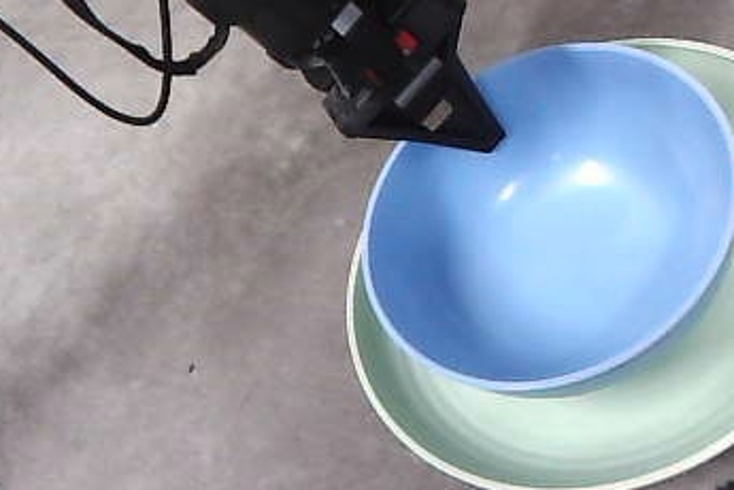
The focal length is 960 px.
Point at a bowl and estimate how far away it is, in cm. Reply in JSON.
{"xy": [528, 265], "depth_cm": 39.3}
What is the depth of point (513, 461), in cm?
36.1
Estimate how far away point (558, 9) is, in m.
0.468
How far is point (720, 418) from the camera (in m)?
0.329
